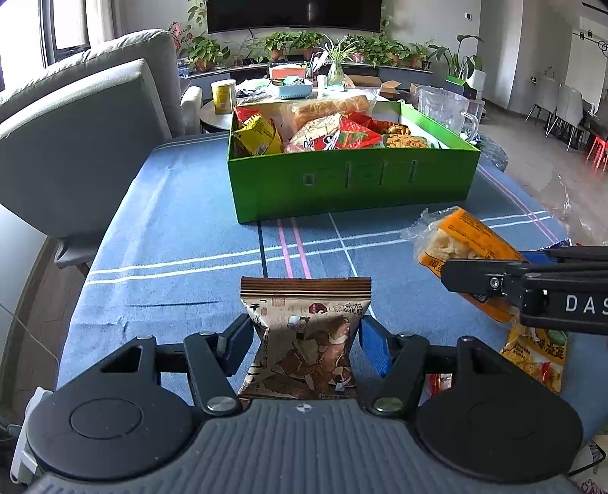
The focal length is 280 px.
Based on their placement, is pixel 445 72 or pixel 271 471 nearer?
pixel 271 471

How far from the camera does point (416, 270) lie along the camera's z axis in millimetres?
229

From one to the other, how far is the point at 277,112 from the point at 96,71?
1.337 ft

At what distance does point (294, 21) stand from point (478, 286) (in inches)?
106.47

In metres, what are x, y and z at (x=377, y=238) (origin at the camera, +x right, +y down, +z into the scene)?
(0.069, -0.014, 0.258)

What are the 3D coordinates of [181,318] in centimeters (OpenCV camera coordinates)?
(-9.1, 4.8, 19.5)

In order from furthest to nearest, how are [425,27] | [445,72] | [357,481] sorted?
[445,72], [425,27], [357,481]

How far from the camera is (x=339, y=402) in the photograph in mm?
62

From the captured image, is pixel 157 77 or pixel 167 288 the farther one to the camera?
pixel 157 77

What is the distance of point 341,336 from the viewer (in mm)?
131

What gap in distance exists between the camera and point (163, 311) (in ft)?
0.652

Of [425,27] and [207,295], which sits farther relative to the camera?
[425,27]

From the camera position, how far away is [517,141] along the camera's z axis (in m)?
2.166

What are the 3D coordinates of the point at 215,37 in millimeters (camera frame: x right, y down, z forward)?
(-743, -1838, 1809)

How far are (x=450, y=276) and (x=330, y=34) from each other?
2790mm

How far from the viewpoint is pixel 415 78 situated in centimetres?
229.1

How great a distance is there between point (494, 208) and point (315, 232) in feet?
0.783

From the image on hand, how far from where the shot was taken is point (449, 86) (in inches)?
85.69

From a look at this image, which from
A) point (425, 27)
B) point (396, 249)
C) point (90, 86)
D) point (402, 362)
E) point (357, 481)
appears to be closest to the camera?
point (357, 481)

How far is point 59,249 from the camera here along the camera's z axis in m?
0.718

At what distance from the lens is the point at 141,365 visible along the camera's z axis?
0.233 ft

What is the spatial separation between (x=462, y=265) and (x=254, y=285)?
0.104 meters

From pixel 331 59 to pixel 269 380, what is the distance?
137.1 centimetres
